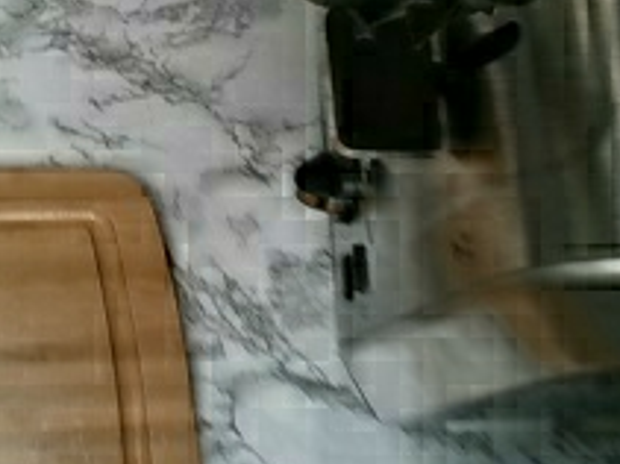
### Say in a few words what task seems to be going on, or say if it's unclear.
Unclear; possibly a kitchen task

### What's the z-distance of the spot at pixel (71, 160) from the camera? Measure in cm.
35.4

### What depth would a depth sensor at the camera report for the spot at pixel (445, 148)? Measure in cm.
23.2

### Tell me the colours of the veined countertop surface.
The countertop is whitish with dark grey veins.

### Of the spot @ (333, 180) and the spot at pixel (189, 10), which has the smaller depth?
spot @ (333, 180)

### Depth-wise, the spot at pixel (98, 51) or the spot at pixel (509, 233): which comes first?
spot at pixel (509, 233)

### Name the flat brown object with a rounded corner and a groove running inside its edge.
A wooden cutting board

